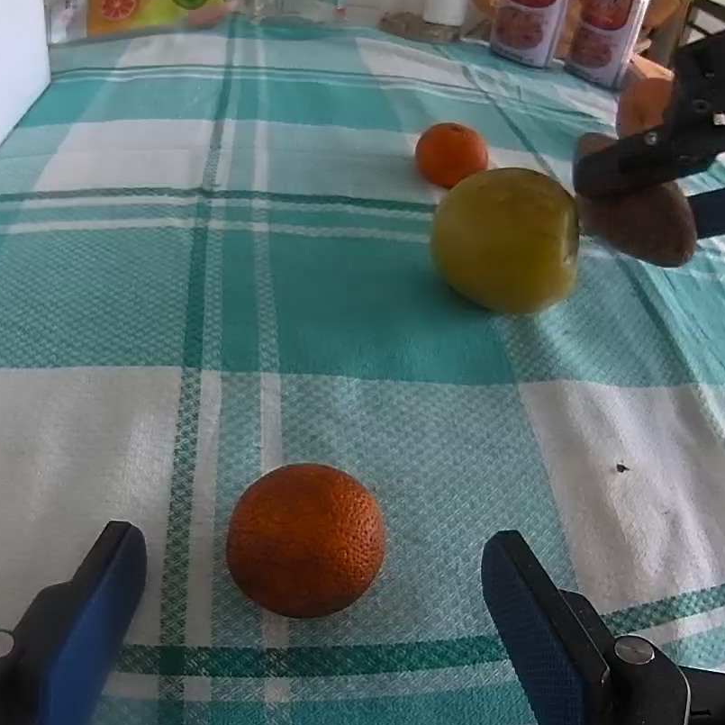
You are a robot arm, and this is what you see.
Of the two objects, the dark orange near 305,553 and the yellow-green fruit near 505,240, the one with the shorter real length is the dark orange.
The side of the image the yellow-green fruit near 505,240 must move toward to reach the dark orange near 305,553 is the left.
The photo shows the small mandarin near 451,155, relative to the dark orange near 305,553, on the right.
